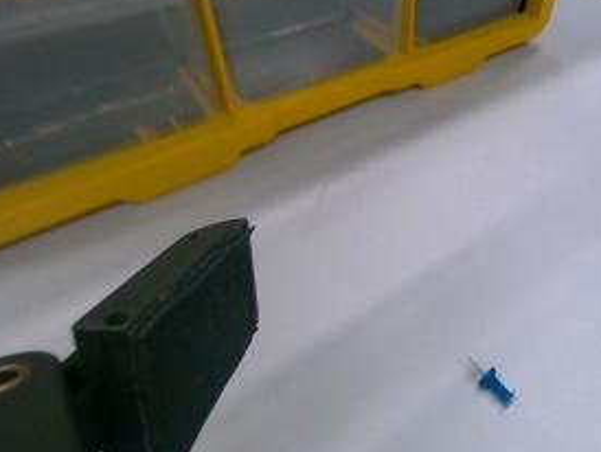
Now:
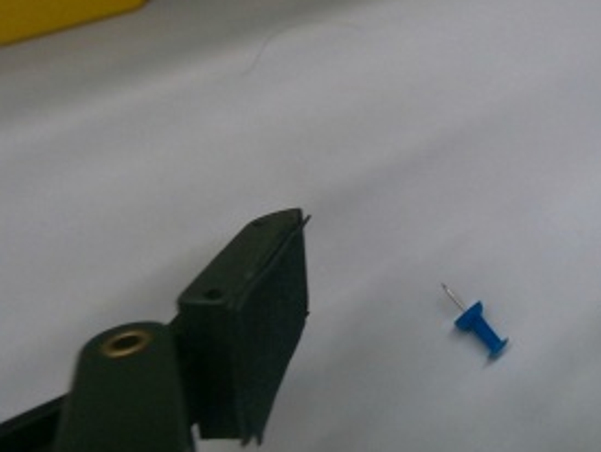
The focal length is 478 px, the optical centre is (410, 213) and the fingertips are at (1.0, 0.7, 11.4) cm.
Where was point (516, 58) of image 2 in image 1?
[509, 183]
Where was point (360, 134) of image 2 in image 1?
[398, 251]
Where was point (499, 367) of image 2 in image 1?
[509, 412]
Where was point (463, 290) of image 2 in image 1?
[481, 360]
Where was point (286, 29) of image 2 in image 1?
[338, 175]
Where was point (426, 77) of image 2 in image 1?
[444, 204]
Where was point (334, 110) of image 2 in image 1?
[378, 234]
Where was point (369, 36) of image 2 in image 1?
[398, 175]
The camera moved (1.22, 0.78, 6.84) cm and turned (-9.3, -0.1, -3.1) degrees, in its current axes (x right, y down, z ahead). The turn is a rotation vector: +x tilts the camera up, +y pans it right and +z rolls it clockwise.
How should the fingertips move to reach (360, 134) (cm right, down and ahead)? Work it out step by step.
Same point in image 1: (398, 251)
Lens distortion: small
With the camera's turn undone = (398, 251) rotated by (9.3, 0.1, 3.1) degrees = (399, 173)
Disparity in x = 399 - 360 = 39 px
Pixels from centre = 399 - 410 = -11 px
Depth = (focal length · move right - pixels from centre · move ahead) / disparity = (478 · 1.22 - (-11) · 6.84) / 39 = (583.16 - (-75.24)) / 39 = 658.4 / 39 = 16.9 cm
Right of the camera = (x - centre x) · depth / focal length = (360 - 410) · 16.9 / 478 = -1.8 cm
Down from the camera = (y - centre y) · depth / focal length = (134 - 213) · 16.9 / 478 = -2.8 cm
From the fingertips = (right, down, depth) - fingertips = (-1.8, -2.8, 16.9) - (1.0, 0.7, 11.4) = (-2.8, -3.5, 5.5) cm
If I closed now, would that point be between the fingertips? no
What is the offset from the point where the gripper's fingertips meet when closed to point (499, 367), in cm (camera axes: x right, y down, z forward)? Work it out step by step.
Same point in image 1: (509, 412)
Lens distortion: small
With the camera's turn undone = (509, 412) rotated by (9.3, 0.1, 3.1) degrees = (496, 331)
Disparity in y = 331 - 367 = -36 px
Pixels from centre = 331 - 213 = 118 px
Depth = (focal length · move down - pixels from centre · move ahead) / disparity = (478 · 0.78 - 118 · 6.84) / (-36) = (372.84 - 807.12) / (-36) = -434.28 / (-36) = 12.1 cm
Right of the camera = (x - centre x) · depth / focal length = (499 - 410) · 12.1 / 478 = 2.3 cm
Down from the camera = (y - centre y) · depth / focal length = (367 - 213) · 12.1 / 478 = 3.9 cm
From the fingertips = (right, down, depth) - fingertips = (2.3, 3.9, 12.1) - (1.0, 0.7, 11.4) = (1.3, 3.2, 0.7) cm
If I closed now, would that point be between the fingertips? no
